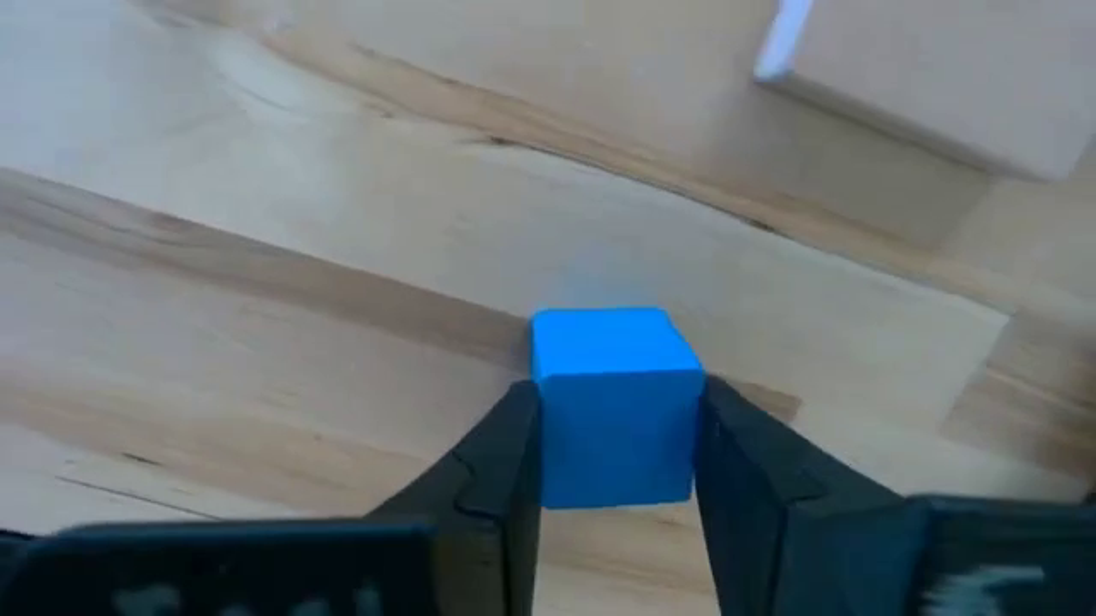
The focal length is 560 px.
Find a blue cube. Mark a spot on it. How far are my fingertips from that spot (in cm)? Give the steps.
Where the fingertips would meet: pixel (611, 404), depth ≈ 10.9 cm
Blue cube: pixel (619, 373), depth ≈ 9.8 cm
Forward = object depth - fingertip depth = 9.8 - 10.9 = -1.1 cm
Right of the fingertips ≈ 0.0 cm
Down from the fingertips ≈ -0.7 cm
Total distance = sqrt(forward^2 + right^2 + down^2) = sqrt((-1.1)^2 + 0.0^2 + (-0.7)^2) = 1.3 cm
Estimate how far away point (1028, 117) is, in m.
0.100
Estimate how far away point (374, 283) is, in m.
0.122
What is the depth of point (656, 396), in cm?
9.9
